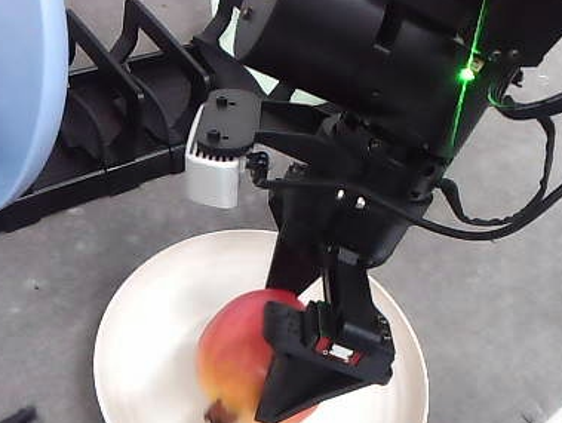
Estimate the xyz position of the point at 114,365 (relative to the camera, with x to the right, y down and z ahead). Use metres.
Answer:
(-0.097, 0.090, 0.393)

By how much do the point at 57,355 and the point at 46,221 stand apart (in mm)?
106

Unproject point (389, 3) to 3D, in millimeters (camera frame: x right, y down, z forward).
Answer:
(41, -78, 260)

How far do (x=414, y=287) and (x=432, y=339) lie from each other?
0.045 metres

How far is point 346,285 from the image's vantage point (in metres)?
0.317

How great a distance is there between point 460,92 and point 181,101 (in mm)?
324

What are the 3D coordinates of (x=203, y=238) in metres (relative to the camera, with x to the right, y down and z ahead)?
(-0.052, 0.018, 0.457)

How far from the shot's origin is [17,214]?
45.3cm

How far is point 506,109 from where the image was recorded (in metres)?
0.284

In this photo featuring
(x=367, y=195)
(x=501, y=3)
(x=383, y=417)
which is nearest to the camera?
(x=501, y=3)

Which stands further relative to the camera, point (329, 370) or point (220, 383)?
point (220, 383)

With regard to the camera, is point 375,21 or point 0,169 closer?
point 375,21

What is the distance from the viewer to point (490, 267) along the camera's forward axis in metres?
0.530

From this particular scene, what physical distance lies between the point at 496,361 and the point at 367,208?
0.735 ft

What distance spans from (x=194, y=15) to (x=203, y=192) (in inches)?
16.54

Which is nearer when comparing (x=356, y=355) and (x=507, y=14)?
(x=507, y=14)

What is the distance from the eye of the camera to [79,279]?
0.445m

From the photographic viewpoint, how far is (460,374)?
0.457 metres

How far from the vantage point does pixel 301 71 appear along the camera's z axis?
0.889 feet

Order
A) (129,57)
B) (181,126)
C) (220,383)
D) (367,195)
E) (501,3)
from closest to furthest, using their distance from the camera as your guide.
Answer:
(501,3), (367,195), (220,383), (181,126), (129,57)

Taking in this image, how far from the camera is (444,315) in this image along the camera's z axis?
19.23 inches

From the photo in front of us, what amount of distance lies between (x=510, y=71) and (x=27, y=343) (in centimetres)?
30.9

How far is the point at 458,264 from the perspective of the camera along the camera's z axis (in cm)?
52.5
